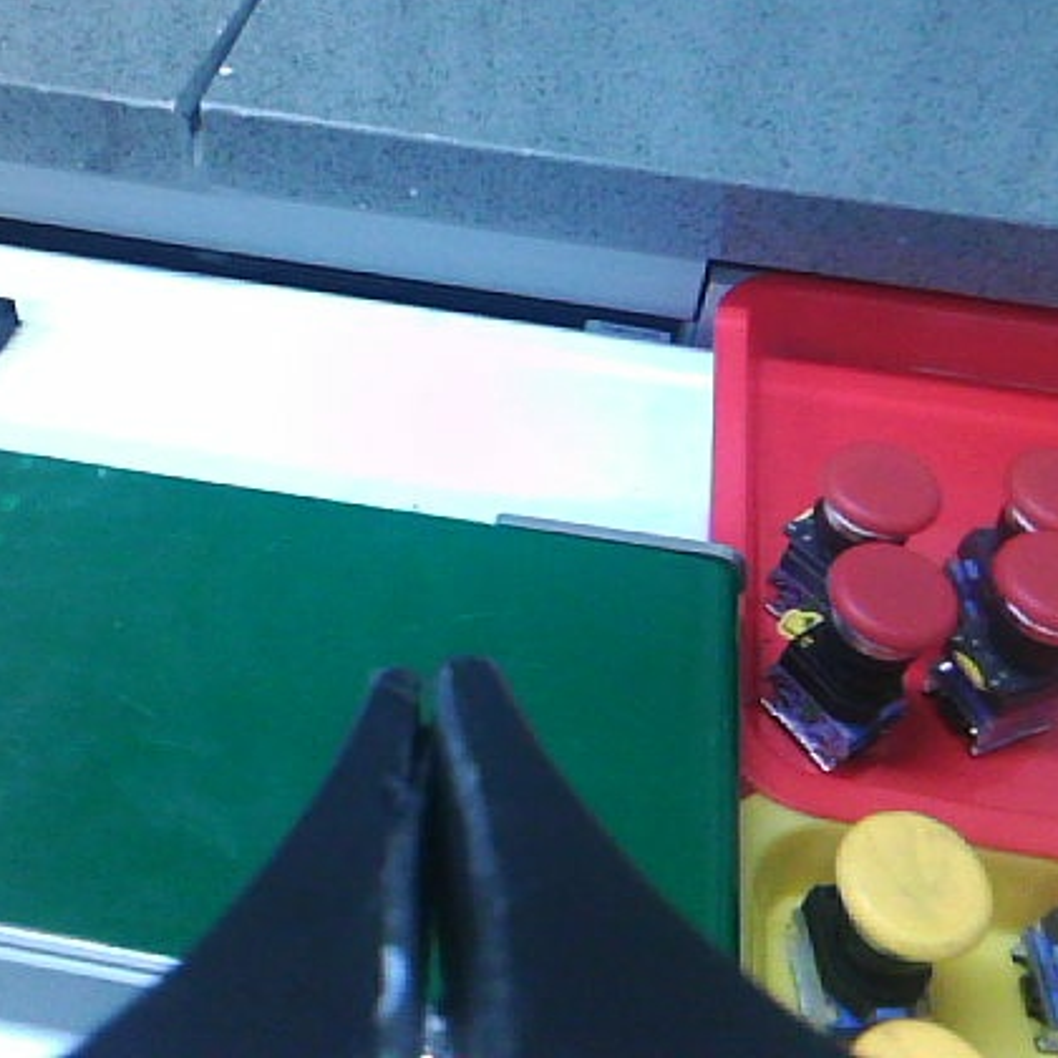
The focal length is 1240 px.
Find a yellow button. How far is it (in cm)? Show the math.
Position in the image: (913, 882)
Edges: (837, 886), (988, 886)
Span in pixels = 988 - 837 = 151 px
True span ~ 3.7 cm
Distance = focal length * true span / span in pixels = 1240 * 3.7 / 151 = 30.4 cm
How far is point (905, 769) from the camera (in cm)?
41.3
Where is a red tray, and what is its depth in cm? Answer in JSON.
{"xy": [827, 364], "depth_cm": 54.7}
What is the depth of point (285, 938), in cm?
7.1
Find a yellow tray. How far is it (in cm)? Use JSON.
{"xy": [789, 850], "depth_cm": 36.9}
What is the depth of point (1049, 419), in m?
0.527
